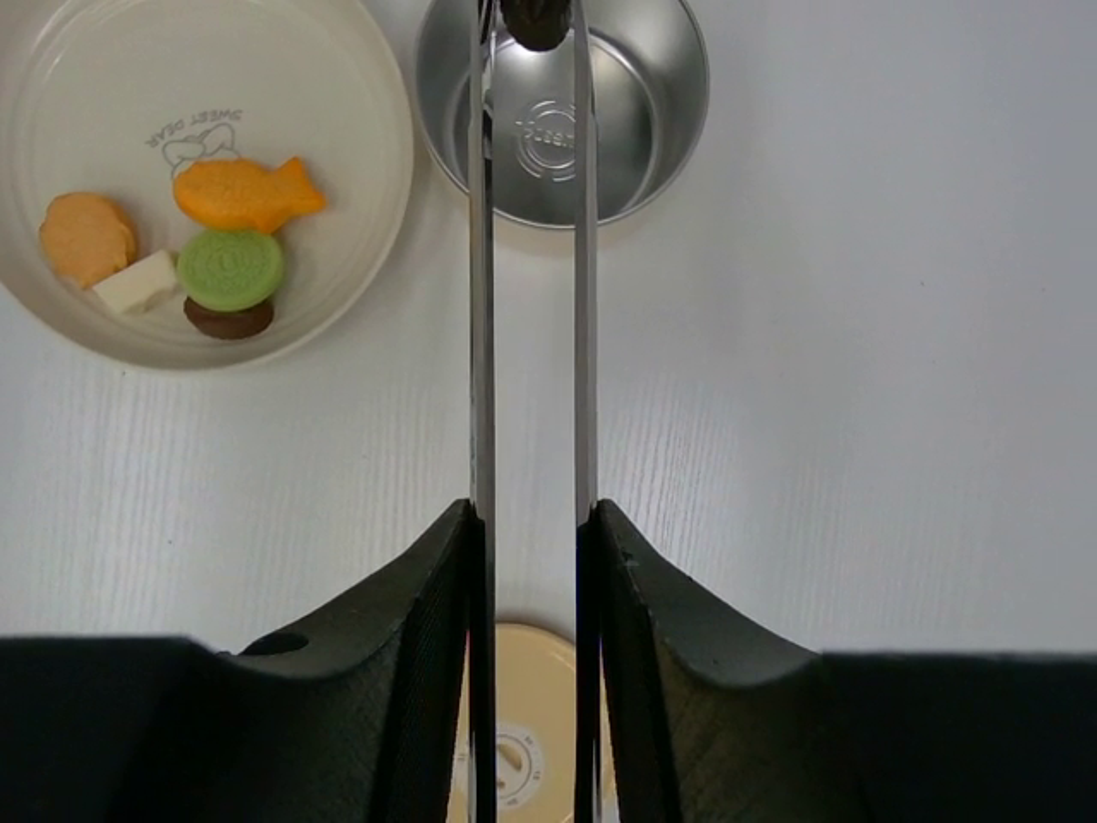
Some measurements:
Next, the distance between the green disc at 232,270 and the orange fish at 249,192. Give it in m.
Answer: 0.034 metres
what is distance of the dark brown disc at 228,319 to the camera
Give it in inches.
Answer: 11.7 inches
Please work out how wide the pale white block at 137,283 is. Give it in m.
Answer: 0.019 metres
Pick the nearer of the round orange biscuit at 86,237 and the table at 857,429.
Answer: The round orange biscuit
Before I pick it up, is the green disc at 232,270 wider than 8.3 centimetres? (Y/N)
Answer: N
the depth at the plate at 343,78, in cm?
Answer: 30.5 centimetres
